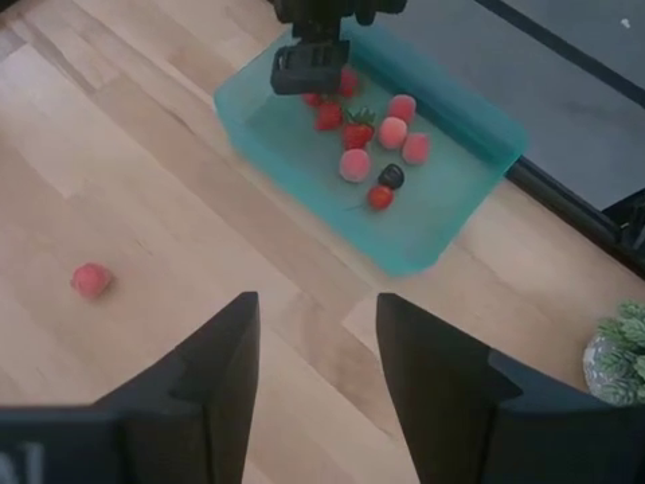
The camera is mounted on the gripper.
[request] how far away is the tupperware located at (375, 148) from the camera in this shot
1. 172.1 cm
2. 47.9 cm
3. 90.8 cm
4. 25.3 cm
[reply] 2
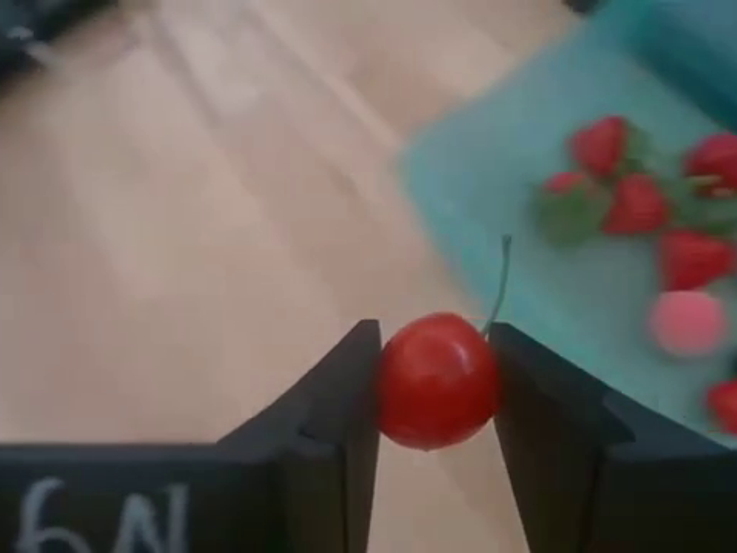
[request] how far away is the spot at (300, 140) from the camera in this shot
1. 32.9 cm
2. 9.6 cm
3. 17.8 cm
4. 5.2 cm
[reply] 1
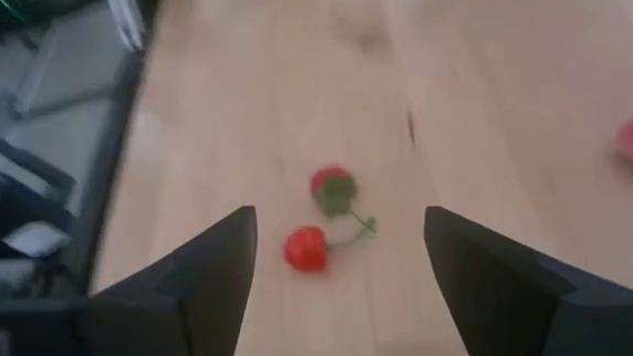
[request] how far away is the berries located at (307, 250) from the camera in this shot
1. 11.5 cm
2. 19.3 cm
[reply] 2
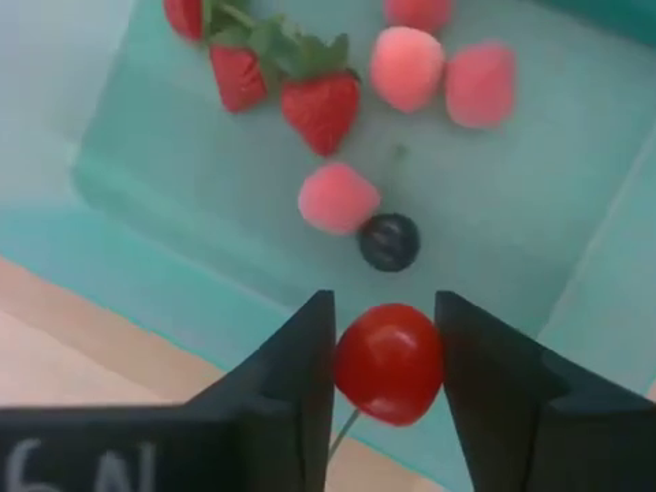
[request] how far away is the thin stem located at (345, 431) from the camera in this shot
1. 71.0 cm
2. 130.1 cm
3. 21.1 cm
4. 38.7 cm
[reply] 3
